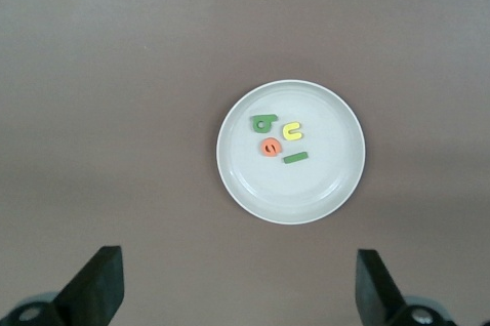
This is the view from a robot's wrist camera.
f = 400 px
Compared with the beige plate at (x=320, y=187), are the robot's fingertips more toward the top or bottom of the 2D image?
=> Bottom.
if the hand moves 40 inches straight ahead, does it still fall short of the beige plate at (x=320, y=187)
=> No.
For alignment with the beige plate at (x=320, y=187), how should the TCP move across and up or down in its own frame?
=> Right by 3.4 inches, down by 3.5 inches.
